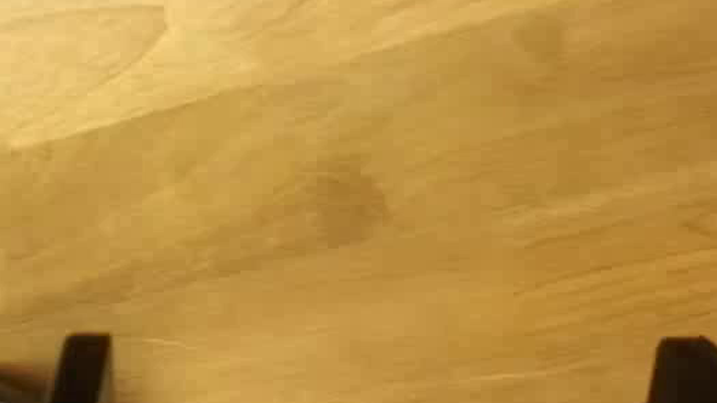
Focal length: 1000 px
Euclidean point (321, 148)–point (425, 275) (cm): 7
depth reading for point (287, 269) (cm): 43
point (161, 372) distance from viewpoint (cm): 44
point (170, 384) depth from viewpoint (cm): 44
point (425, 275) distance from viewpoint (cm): 44
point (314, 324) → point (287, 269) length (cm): 3
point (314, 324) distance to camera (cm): 44
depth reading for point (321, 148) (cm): 43
